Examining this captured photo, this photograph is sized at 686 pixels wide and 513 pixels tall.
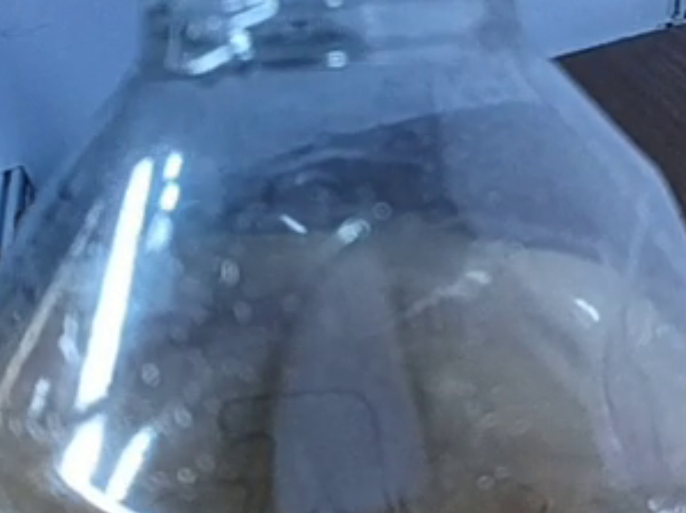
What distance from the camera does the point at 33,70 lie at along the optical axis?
66.7 centimetres

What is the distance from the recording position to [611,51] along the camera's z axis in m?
0.706

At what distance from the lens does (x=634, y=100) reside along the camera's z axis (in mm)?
649

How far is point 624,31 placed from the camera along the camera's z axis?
77.9cm

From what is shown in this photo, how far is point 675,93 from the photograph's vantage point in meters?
0.644
